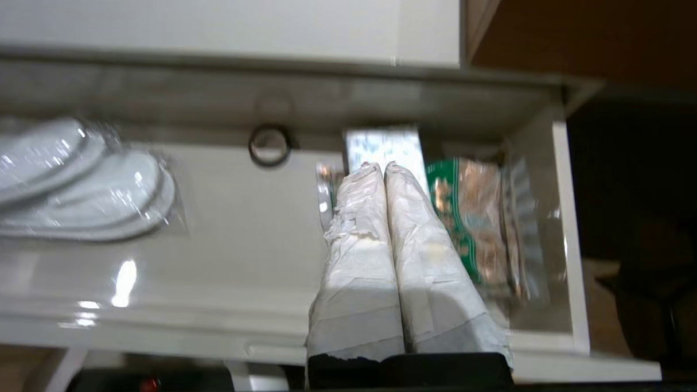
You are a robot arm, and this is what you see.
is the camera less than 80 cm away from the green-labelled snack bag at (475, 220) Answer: Yes
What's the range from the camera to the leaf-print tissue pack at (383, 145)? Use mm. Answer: 441 mm
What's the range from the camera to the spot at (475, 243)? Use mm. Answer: 463 mm
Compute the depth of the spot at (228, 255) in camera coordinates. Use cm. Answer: 50.3 cm
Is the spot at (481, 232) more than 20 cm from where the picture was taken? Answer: Yes
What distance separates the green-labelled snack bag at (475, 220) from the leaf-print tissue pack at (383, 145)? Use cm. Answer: 16.3 cm
